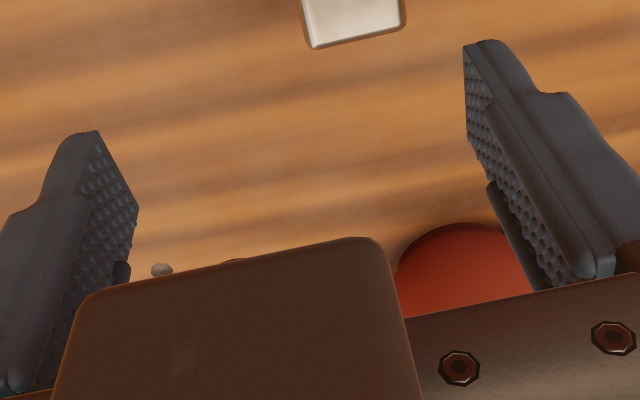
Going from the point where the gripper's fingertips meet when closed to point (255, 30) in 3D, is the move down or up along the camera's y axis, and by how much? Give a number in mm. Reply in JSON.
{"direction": "up", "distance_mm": 55}

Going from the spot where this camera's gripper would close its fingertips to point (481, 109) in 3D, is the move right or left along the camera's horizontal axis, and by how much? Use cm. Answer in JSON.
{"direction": "right", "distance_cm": 4.7}

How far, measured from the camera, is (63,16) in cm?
24.2

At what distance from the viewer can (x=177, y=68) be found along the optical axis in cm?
26.1

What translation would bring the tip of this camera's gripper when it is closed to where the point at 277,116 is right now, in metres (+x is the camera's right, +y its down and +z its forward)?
(-0.012, -0.022, 0.125)

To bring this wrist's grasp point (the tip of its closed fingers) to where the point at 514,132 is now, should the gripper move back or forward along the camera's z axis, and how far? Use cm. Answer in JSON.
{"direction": "back", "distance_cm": 4.2}

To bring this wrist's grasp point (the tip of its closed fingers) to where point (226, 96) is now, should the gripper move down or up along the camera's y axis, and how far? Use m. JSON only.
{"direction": "up", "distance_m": 0.030}

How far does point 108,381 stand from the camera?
49 millimetres

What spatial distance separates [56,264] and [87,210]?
1.8 centimetres

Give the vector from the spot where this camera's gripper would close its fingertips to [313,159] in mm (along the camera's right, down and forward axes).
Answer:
(5, -3, 143)

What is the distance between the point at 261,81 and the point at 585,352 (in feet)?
0.73

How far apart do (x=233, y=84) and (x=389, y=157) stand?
0.09 metres

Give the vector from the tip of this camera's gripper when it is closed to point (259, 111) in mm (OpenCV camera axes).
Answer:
(-20, -24, 122)

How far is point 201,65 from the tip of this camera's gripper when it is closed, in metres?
0.12

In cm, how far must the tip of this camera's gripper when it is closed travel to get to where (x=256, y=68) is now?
11.7

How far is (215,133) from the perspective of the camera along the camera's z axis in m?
0.28

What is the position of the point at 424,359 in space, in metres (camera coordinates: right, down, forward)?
(0.012, 0.019, 0.070)

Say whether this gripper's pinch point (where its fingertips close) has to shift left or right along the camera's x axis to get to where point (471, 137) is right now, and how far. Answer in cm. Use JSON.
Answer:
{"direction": "right", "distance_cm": 4.8}

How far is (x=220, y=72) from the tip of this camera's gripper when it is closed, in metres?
0.12

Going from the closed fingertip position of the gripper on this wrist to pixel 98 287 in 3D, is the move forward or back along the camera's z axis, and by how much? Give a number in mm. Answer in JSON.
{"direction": "back", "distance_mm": 24}
